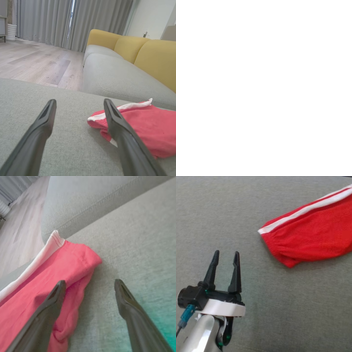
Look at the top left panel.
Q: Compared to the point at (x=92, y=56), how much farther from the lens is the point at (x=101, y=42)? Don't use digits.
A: One hundred thirty centimetres
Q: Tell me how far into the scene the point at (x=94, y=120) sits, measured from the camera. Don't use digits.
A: Twenty-two centimetres
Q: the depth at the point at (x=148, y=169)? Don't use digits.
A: Five centimetres
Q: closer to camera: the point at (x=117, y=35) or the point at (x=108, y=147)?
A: The point at (x=108, y=147)
